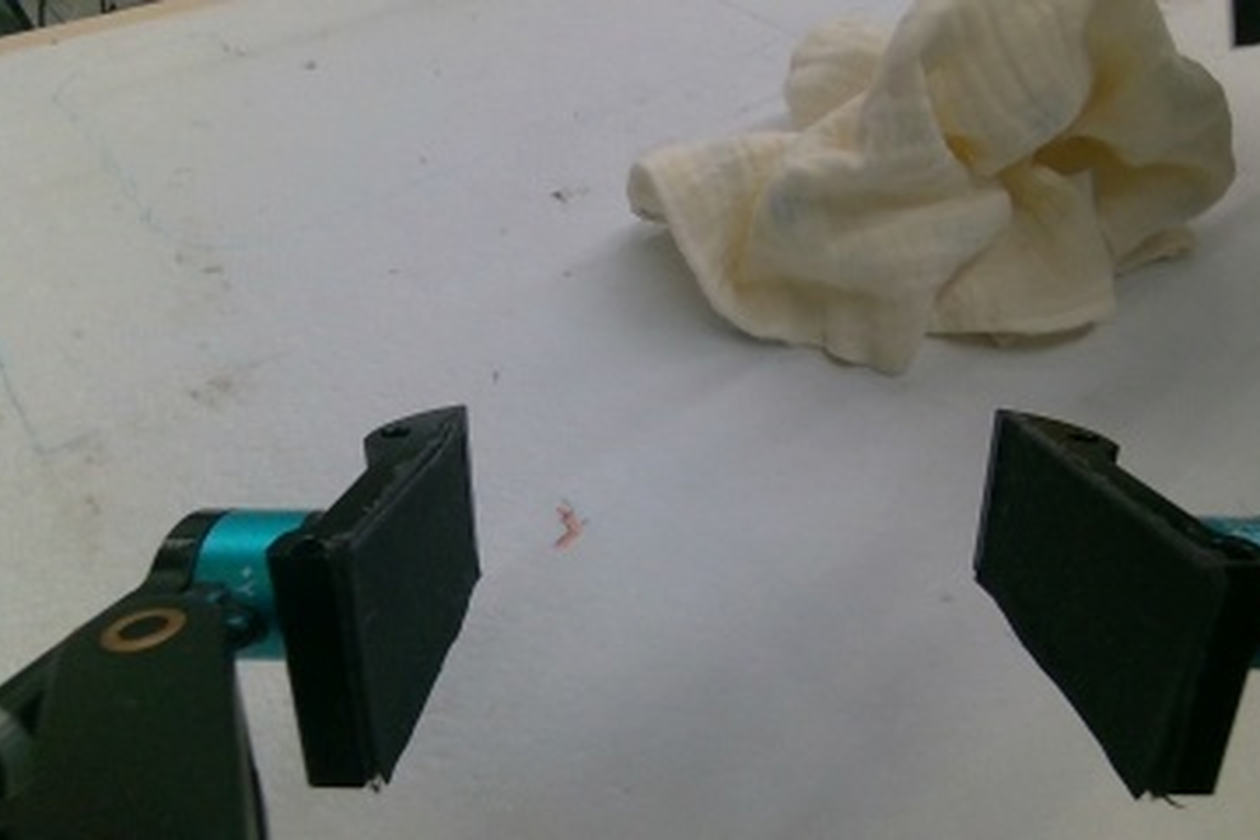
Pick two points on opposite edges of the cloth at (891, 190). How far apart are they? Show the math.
True size ≈ 15.9 cm
Edge pixels: (677, 244), (1227, 106)
Size in pixels = √((1227 − 677)² + (244 − 106)²) = 567 px
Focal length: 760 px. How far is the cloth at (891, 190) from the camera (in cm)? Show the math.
Depth = focal length × true size ÷ size in pixels = 760 × 15.9 ÷ 567 = 21.3 cm
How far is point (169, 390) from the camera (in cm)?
20.6
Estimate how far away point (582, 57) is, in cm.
34.1
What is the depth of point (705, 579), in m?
0.172
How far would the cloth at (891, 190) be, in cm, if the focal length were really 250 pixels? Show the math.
Depth = focal length × true size ÷ size in pixels = 250 × 15.9 ÷ 567 = 7.0 cm
